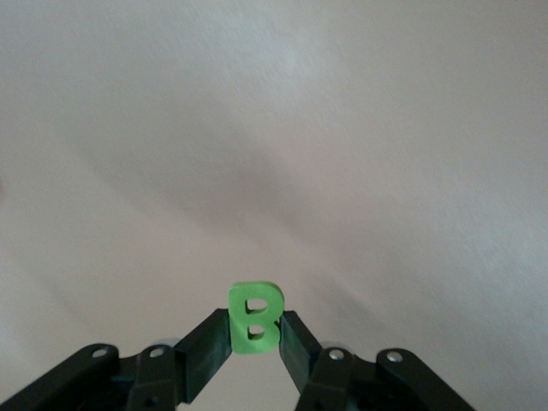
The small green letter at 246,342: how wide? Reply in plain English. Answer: Somewhere near 0.8 inches.
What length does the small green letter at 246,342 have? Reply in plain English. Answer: About 1.2 inches, I think.
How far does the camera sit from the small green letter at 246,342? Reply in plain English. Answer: Roughly 5.6 inches.
